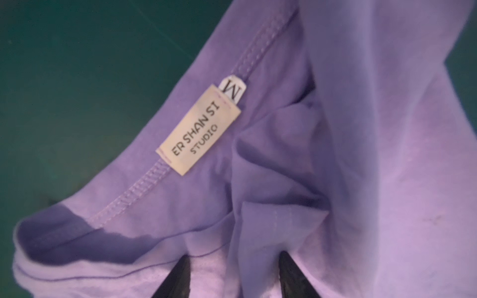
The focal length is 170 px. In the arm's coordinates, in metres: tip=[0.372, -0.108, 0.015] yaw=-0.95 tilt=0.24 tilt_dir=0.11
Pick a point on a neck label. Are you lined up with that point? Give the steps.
Neck label: pixel (199, 131)
Spot straight below the gripper: (234, 257)
Offset right in the picture ≈ -0.017 m
Offset up in the picture ≈ 0.065 m
Picture right, in the arm's axes = (cos(yaw), sin(yaw)) = (cos(-0.95), sin(-0.95)) = (0.582, -0.813)
Picture up, in the arm's axes = (-sin(yaw), cos(yaw)) = (0.813, 0.582)
Move = offset right * picture right + offset up * picture up = -0.017 * (0.582, -0.813) + 0.065 * (0.813, 0.582) = (0.043, 0.052) m
Target = tip + move = (0.372, -0.108) + (0.043, 0.052) = (0.415, -0.056) m
Length of the move = sqrt(0.043^2 + 0.052^2) = 0.067 m
Lined up (within 0.02 m)? 0.067 >= 0.02, so no
